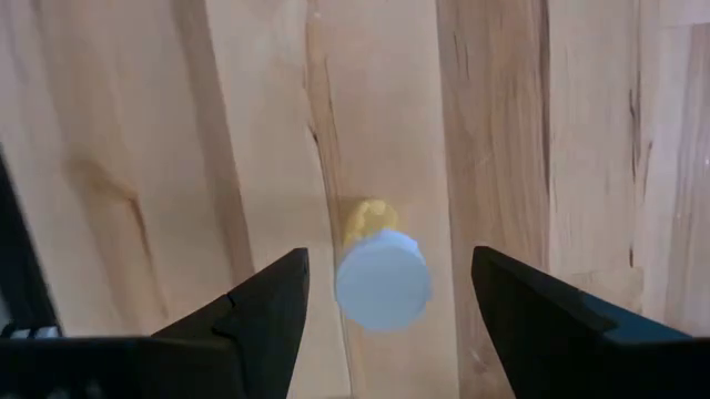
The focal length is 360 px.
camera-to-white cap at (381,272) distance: 94 mm
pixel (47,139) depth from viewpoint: 147 mm
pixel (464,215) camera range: 156 mm
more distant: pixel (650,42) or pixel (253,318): pixel (650,42)
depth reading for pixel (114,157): 149 mm
